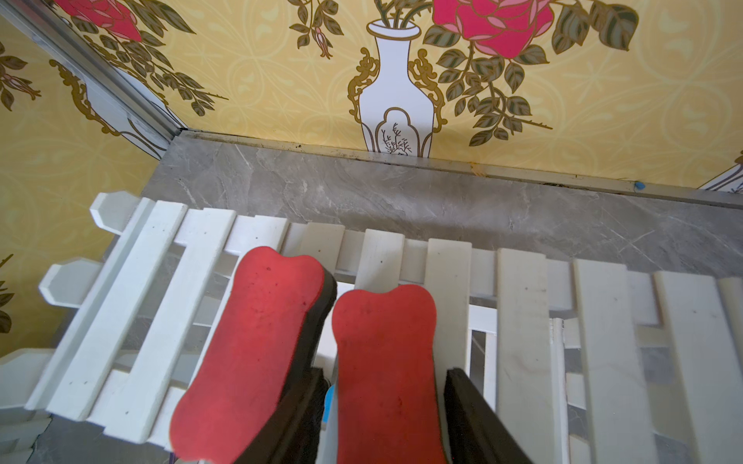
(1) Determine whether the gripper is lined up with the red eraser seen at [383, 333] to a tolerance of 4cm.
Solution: Yes
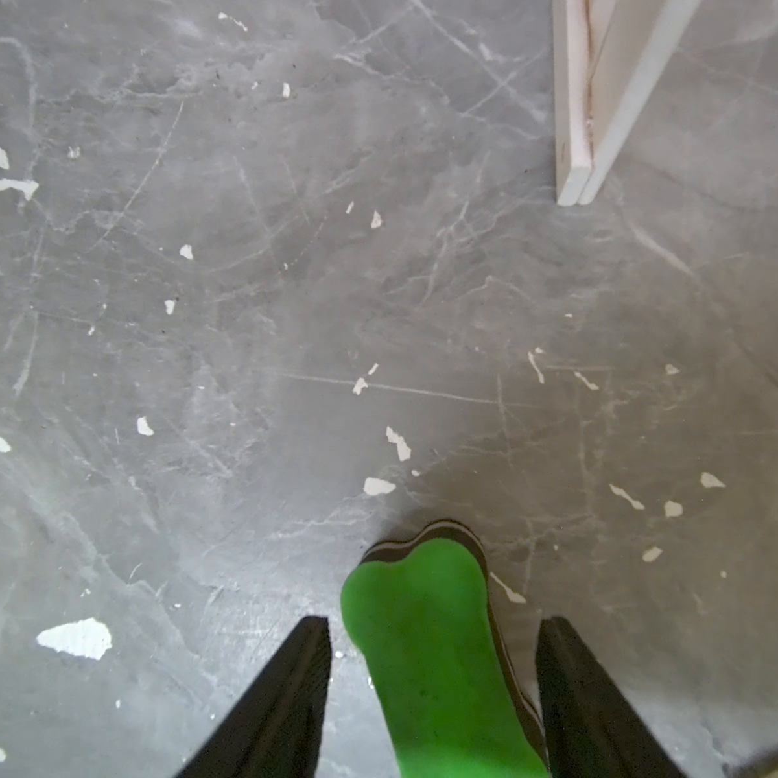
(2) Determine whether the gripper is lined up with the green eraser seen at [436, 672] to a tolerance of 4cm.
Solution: Yes
